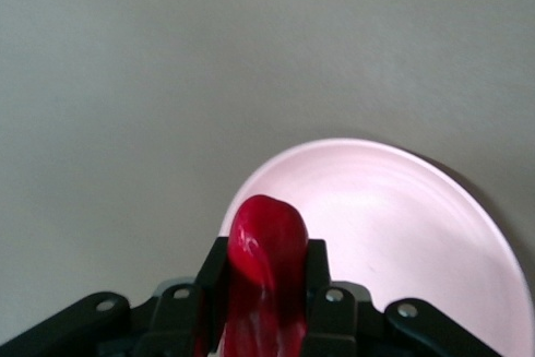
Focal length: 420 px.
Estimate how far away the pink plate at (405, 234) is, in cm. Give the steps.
Real size ≈ 16.8 cm
Edges: (260, 167), (528, 294)
Size in the image = √((528 − 260)² + (294 − 167)²) = 297 px
Distance from the camera = focal length × real size ÷ size in the image = 420 × 16.8 ÷ 297 = 23.8 cm
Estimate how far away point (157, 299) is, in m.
0.12
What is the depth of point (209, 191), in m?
0.34
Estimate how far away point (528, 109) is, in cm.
23.3
